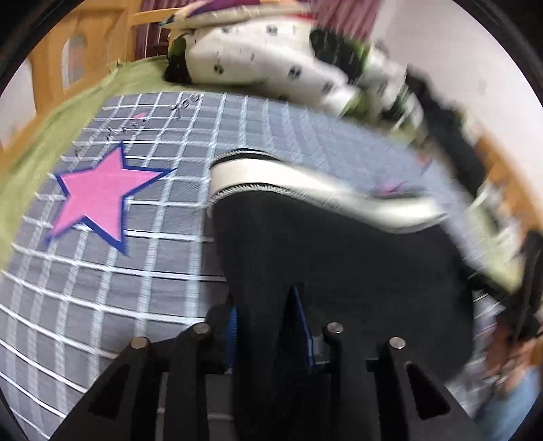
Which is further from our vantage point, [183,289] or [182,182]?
[182,182]

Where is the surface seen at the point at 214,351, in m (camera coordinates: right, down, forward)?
(-0.019, 0.042, 0.066)

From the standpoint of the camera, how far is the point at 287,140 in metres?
0.32

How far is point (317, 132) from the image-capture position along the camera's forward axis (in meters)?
0.37

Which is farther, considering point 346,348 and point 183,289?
point 183,289

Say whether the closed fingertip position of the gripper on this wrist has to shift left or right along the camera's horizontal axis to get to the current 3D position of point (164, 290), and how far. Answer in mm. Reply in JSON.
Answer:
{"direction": "left", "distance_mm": 86}

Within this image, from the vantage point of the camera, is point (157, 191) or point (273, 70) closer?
point (157, 191)

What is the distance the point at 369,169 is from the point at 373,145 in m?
0.12

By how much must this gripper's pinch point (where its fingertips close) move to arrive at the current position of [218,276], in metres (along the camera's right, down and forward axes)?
(-0.043, 0.000, 0.045)

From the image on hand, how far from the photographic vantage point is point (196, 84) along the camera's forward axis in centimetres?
40.5

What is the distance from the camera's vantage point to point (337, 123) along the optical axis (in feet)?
1.35

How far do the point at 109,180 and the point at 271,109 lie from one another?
319 mm

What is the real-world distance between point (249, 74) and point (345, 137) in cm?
25.2

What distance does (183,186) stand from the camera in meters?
0.22

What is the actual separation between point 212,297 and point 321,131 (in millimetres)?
368

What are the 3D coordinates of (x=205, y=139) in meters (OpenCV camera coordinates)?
(-0.092, -0.140, 0.273)

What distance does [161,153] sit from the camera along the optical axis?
0.785 feet

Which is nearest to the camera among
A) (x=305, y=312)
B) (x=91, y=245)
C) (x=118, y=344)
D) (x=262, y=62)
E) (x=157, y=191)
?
(x=305, y=312)

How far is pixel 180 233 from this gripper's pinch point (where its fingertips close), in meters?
0.11

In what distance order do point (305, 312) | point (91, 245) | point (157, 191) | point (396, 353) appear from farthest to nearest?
1. point (157, 191)
2. point (91, 245)
3. point (305, 312)
4. point (396, 353)

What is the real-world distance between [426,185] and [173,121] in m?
0.59

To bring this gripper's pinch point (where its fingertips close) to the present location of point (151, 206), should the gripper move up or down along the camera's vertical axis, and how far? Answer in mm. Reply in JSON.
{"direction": "up", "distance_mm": 66}

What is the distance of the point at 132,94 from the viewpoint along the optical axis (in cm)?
28.5

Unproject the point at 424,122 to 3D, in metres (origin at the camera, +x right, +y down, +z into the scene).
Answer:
(0.568, -0.411, 0.516)

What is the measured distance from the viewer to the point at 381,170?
0.37 meters

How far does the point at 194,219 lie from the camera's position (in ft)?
0.65

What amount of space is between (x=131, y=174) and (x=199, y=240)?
0.13 metres
